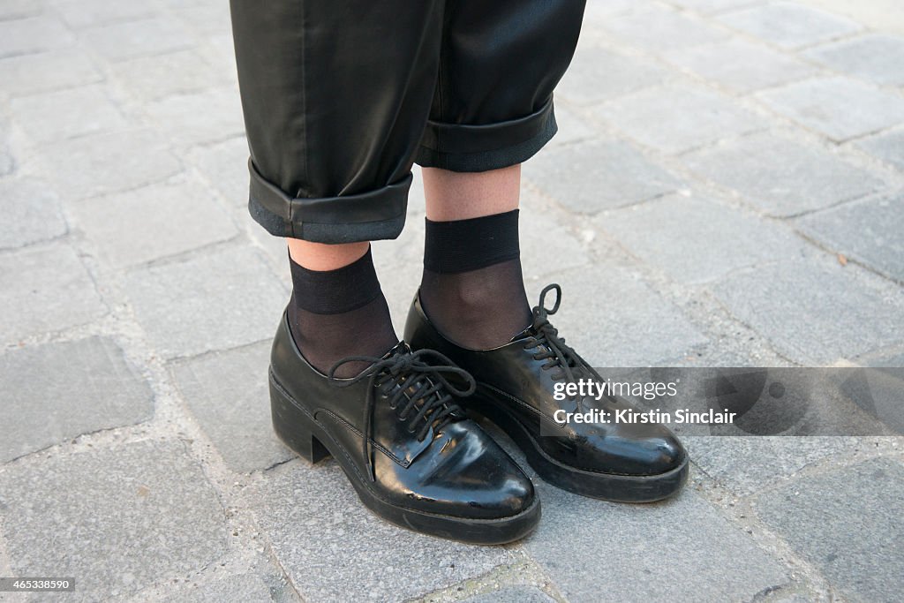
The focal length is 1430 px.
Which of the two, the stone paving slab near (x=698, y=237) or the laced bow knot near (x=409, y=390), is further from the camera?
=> stone paving slab
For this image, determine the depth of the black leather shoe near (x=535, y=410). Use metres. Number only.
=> 1.165
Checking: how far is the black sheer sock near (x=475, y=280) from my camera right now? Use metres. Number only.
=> 1.176
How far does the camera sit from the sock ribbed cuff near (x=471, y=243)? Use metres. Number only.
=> 1.172
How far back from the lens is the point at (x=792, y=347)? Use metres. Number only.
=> 1.329
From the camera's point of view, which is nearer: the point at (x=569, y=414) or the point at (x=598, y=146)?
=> point at (x=569, y=414)
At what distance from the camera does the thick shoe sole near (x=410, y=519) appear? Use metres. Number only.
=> 1.114
